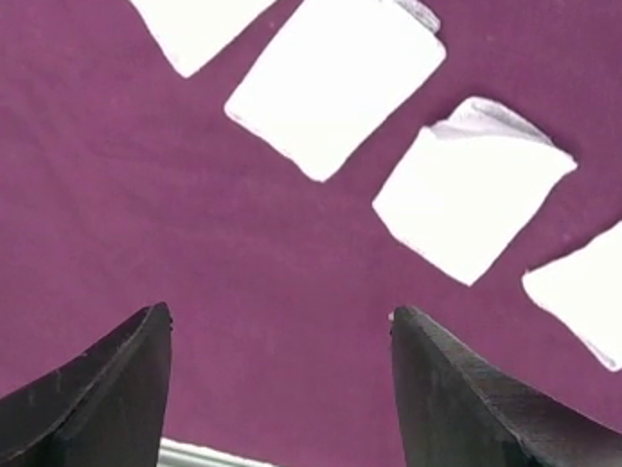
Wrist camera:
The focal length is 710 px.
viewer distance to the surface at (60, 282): 0.354 meters
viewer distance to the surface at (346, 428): 0.363 meters
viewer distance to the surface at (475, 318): 0.296 meters
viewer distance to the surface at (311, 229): 0.290 meters
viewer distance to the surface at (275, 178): 0.279 meters
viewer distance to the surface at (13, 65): 0.279 meters
